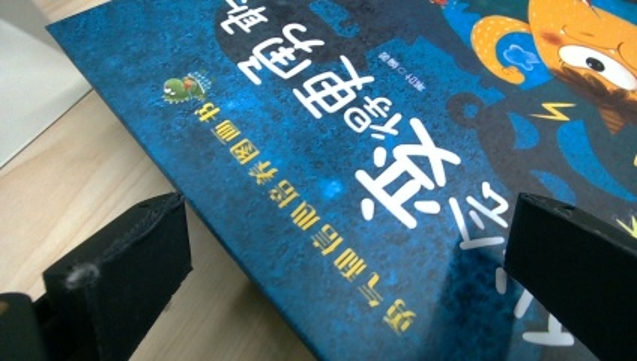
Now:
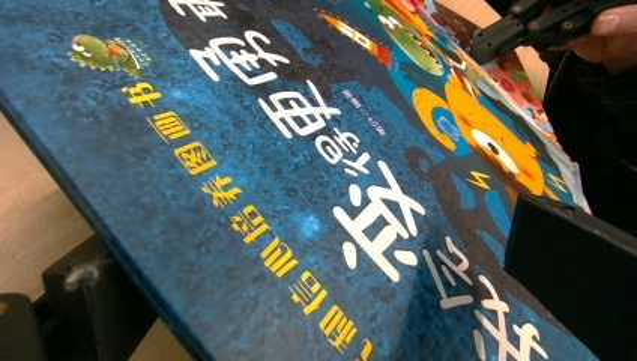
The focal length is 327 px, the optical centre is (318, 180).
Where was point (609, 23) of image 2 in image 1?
out of view
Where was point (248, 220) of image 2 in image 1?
moved
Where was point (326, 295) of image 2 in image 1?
moved
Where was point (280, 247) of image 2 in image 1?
moved
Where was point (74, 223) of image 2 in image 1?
hidden
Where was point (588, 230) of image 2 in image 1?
on the gripper
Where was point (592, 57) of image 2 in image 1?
out of view
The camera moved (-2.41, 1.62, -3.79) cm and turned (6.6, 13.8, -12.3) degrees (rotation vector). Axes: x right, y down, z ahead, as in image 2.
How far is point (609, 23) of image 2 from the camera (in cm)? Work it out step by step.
In image 1: out of view, so can't triangulate
Estimated depth ≈ 23.8 cm
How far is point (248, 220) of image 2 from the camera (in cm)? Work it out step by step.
In image 1: it moved, so can't triangulate
Estimated depth ≈ 6.8 cm
